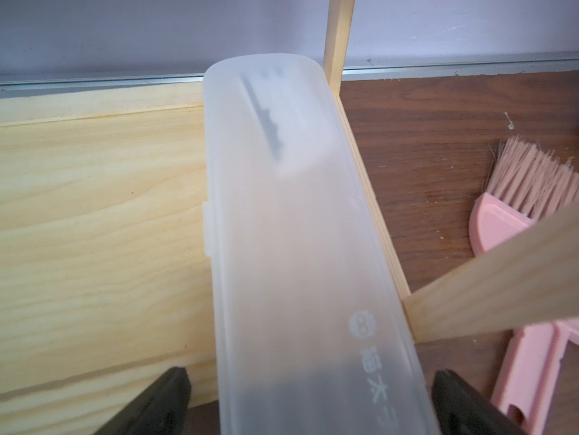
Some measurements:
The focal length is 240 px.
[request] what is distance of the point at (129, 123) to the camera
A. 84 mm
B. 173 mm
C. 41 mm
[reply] B.
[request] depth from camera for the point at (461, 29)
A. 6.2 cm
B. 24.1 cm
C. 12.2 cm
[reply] B.
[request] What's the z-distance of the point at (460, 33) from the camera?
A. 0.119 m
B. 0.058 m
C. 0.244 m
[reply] C.
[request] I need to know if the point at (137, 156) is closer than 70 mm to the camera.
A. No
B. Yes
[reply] A.
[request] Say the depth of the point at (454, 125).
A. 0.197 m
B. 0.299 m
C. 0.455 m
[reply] A.
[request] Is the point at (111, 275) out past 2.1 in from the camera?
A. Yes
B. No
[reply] A.
